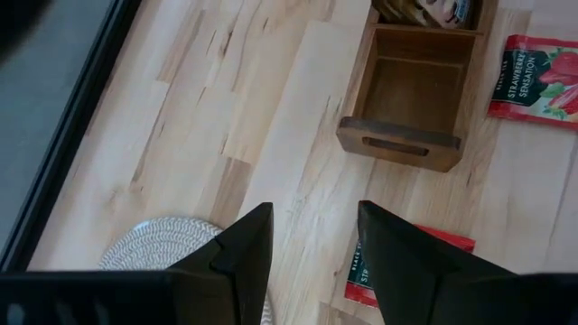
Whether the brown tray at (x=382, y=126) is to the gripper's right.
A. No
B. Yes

B. Yes

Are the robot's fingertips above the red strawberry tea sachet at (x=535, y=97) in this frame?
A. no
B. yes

A. no

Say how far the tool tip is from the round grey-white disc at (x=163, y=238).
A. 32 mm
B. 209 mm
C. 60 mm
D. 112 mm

B. 209 mm

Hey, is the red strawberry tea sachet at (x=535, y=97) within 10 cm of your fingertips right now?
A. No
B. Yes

A. No

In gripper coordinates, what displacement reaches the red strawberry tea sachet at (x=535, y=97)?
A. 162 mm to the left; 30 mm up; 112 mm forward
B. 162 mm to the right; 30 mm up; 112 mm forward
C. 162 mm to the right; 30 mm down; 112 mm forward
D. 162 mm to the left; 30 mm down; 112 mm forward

B. 162 mm to the right; 30 mm up; 112 mm forward

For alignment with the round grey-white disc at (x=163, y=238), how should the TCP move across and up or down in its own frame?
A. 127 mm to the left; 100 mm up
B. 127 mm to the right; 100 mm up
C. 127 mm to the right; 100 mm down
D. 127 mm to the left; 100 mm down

D. 127 mm to the left; 100 mm down

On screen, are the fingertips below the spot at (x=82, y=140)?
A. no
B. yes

B. yes

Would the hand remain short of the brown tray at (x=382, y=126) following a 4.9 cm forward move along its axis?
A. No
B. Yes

B. Yes

